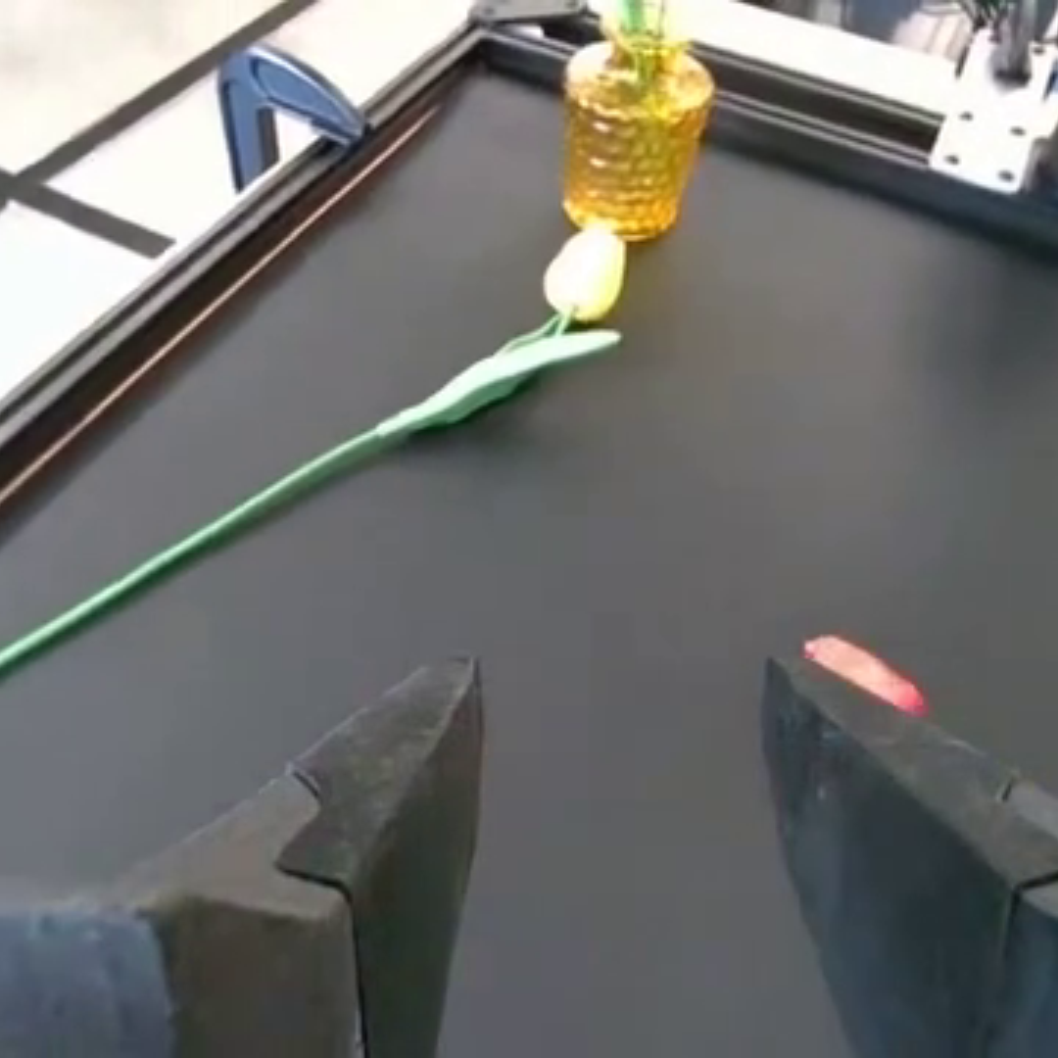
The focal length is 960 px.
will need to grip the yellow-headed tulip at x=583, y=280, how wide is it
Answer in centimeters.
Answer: 3.3 centimeters
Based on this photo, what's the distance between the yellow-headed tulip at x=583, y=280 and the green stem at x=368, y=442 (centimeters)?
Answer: 12.7 centimeters
